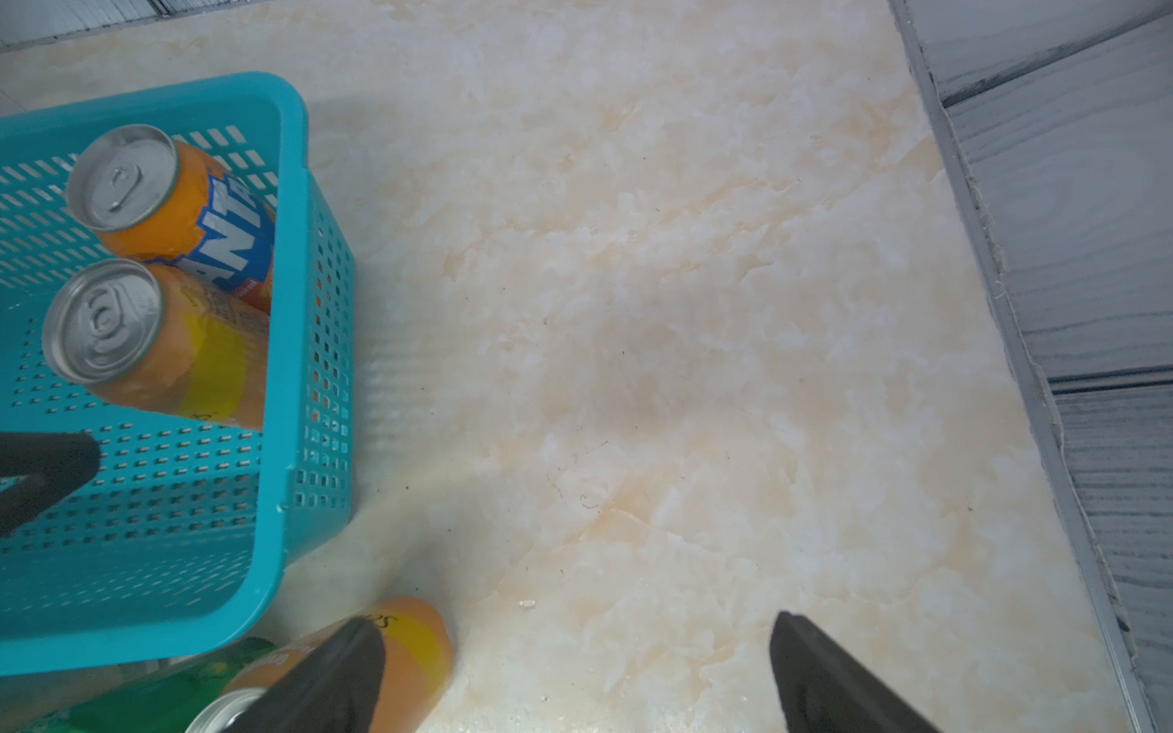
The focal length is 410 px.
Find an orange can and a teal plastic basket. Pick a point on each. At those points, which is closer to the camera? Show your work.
Orange can: pixel (144, 334), depth ≈ 17.6 cm
Teal plastic basket: pixel (144, 571), depth ≈ 23.6 cm
Comparison: 17.6 < 23.6
Closer: orange can
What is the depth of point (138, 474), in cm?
28.4
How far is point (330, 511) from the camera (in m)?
0.229
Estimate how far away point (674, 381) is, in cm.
26.9
